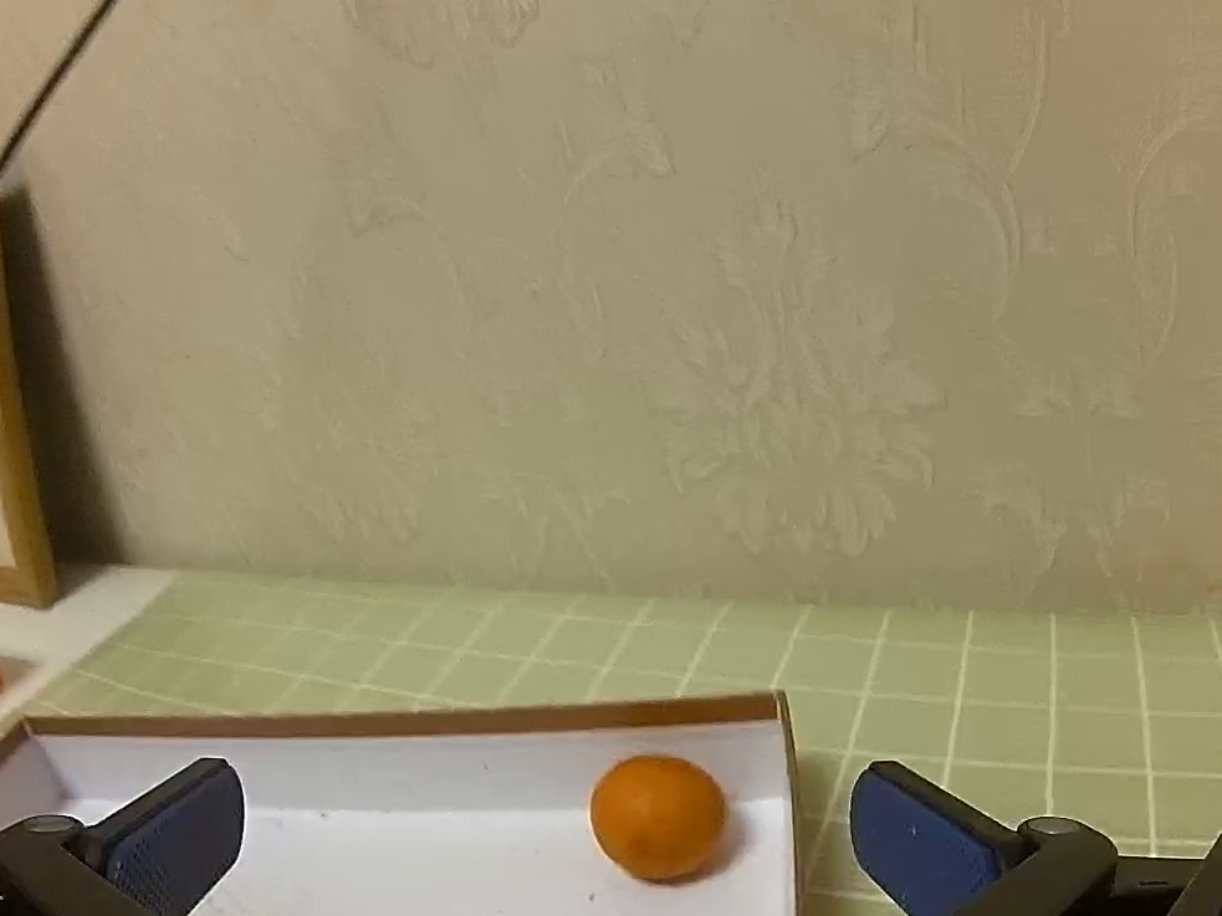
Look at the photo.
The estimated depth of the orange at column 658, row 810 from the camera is eleven inches.
